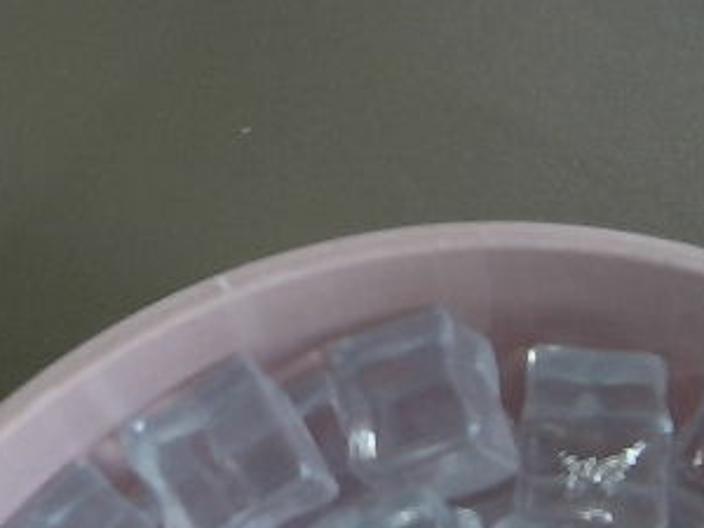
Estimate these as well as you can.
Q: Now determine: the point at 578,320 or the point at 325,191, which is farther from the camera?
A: the point at 325,191
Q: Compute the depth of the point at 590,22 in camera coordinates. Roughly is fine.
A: 0.26m
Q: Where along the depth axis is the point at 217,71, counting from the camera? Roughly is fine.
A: 0.24m
